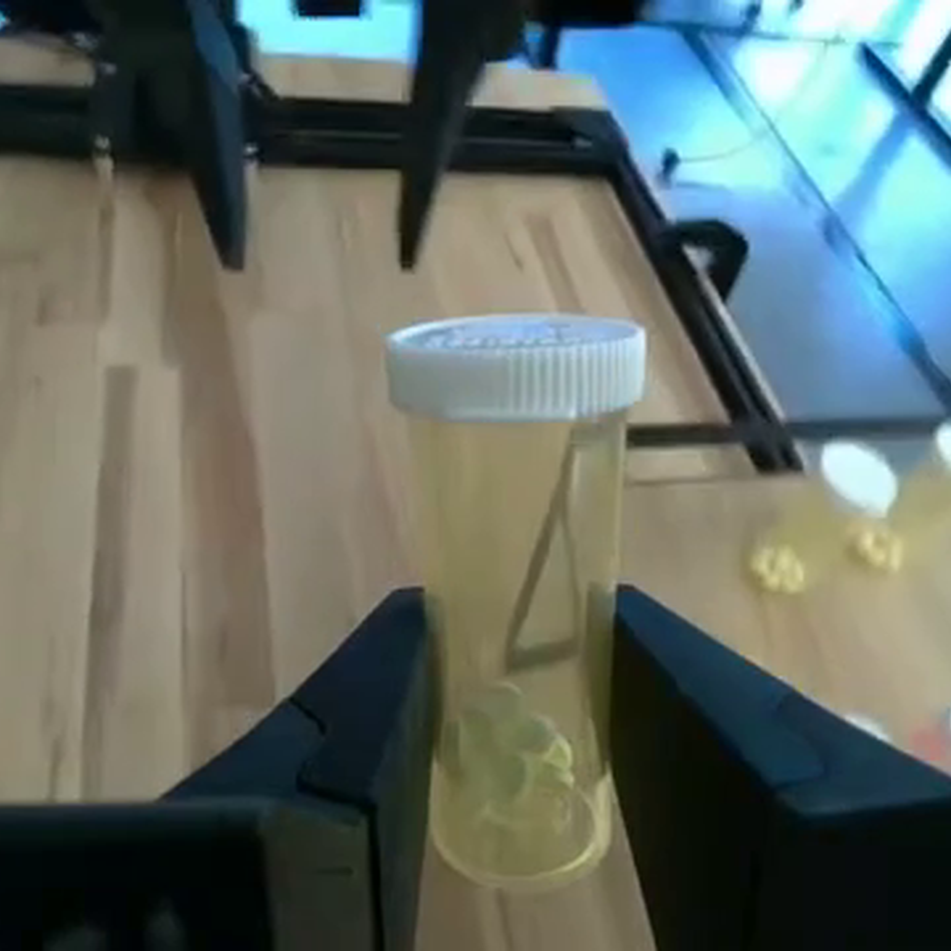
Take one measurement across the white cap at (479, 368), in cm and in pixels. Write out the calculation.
True size ≈ 2.6 cm
Edge pixels: (389, 368), (643, 368)
Size in the image = 643 - 389 = 254 px
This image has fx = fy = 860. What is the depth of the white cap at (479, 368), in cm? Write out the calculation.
Distance from the camera = focal length * true size / size in the image = 860 * 2.6 / 254 = 8.8 cm
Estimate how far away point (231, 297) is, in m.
0.58
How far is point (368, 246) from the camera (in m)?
0.64
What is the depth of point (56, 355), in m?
0.52
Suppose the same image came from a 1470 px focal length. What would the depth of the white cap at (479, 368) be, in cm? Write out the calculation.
Distance from the camera = focal length * true size / size in the image = 1470 * 2.6 / 254 = 15.0 cm
